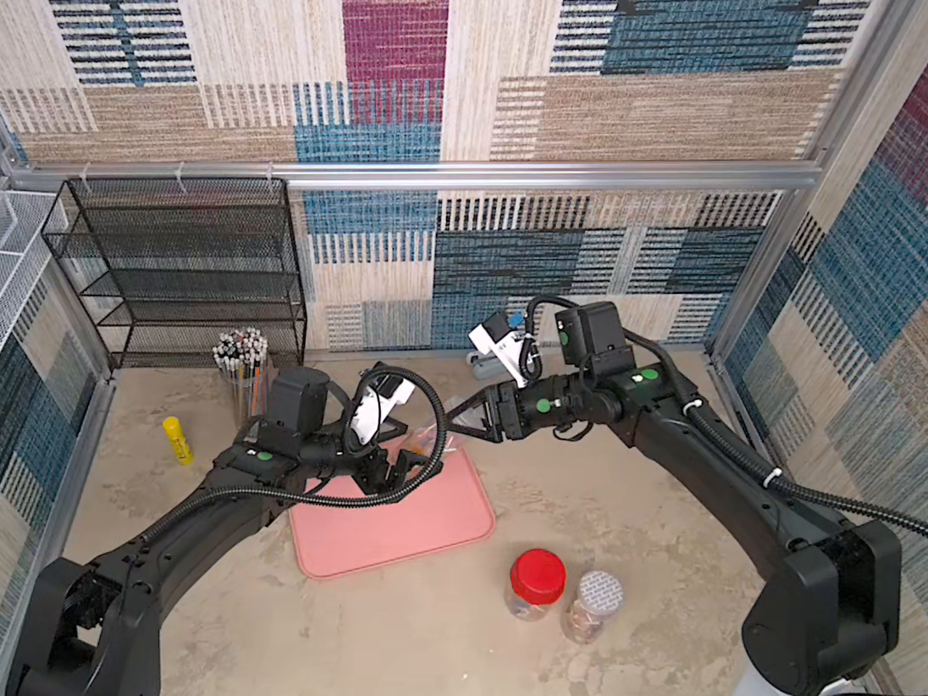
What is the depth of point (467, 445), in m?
1.08
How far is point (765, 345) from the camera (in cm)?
113.4
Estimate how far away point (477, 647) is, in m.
0.88
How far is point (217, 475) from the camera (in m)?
0.62
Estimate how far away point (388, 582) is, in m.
0.95
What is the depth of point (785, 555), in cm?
48.1
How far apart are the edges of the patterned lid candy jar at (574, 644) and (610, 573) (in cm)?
13.7
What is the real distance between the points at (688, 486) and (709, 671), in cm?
43.3
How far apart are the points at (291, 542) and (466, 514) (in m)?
0.27
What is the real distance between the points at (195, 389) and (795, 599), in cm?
99.5
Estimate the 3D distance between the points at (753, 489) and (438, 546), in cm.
52.2
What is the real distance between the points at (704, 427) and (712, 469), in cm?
4.4
